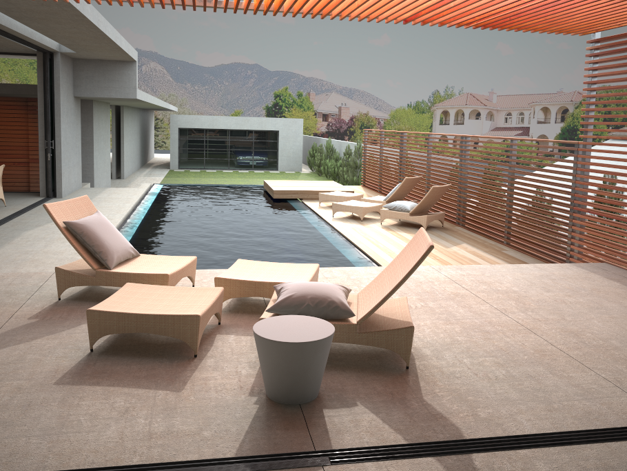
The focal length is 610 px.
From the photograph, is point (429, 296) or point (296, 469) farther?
point (429, 296)

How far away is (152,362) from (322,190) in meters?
11.1

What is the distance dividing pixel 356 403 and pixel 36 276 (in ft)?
12.9

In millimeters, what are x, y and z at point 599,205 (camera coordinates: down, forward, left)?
(-378, 7515, -3569)

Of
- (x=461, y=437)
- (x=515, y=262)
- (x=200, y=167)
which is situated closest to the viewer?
(x=461, y=437)

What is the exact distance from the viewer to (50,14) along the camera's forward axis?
8.37 meters

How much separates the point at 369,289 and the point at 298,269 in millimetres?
1073

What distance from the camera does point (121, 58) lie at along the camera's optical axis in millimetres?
14541

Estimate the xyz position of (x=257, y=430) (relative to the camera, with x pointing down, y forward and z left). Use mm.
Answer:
(996, 3202, 287)

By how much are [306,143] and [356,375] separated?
110 feet

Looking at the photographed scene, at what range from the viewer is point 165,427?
322cm

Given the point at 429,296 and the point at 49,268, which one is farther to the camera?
the point at 49,268

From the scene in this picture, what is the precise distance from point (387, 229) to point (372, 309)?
7.19m

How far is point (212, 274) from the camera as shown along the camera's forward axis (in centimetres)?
630

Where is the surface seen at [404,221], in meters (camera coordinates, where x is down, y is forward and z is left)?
(-0.29, 12.07, -1.82)

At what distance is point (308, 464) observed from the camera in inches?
113

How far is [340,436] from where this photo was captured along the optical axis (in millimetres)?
3165

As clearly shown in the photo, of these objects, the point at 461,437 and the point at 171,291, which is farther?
the point at 171,291

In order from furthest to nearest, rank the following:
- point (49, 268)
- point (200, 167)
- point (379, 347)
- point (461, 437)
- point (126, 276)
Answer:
point (200, 167) → point (49, 268) → point (126, 276) → point (379, 347) → point (461, 437)

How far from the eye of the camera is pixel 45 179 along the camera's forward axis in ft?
45.4

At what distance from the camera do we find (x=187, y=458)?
2936 millimetres

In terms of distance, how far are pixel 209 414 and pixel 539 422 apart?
179cm

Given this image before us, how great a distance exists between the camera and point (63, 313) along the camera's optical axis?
4.97 m
